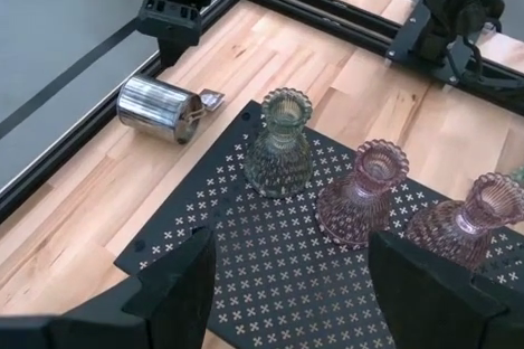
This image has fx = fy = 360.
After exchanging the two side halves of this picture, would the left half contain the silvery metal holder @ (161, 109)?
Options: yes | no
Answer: no
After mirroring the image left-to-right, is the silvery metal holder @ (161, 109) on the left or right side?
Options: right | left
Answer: right
